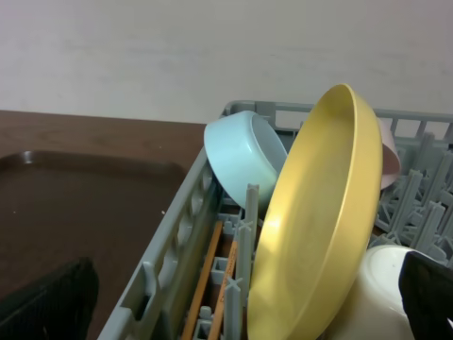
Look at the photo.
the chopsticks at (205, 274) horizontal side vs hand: Left.
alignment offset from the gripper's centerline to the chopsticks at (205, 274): Left 3 cm and down 13 cm.
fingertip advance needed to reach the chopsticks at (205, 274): 14 cm.
